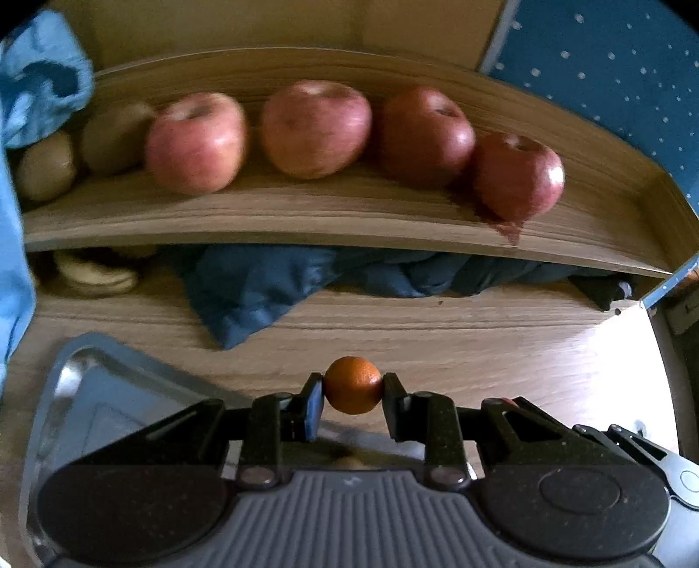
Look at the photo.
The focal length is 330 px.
Which is more close to camera, the surface at (x=485, y=221) or the surface at (x=153, y=210)? -> The surface at (x=153, y=210) is the nearer one.
The surface at (x=131, y=405) and the surface at (x=553, y=348): which of them is farther from the lens? -> The farther one is the surface at (x=553, y=348).
What distance is the surface at (x=411, y=241) from the camera at? -> It's 198 mm away.
Find the distance between the surface at (x=223, y=87) and the camera. -> 178 mm from the camera.
Checking: how far is the surface at (x=295, y=245) from my camera right now? -> 193 mm from the camera.
Any idea how far the surface at (x=223, y=87) is from the surface at (x=153, y=210)? -> It's about 100 mm.
Measure the surface at (x=553, y=348) to the surface at (x=411, y=241), straight line. -> Approximately 180 mm.
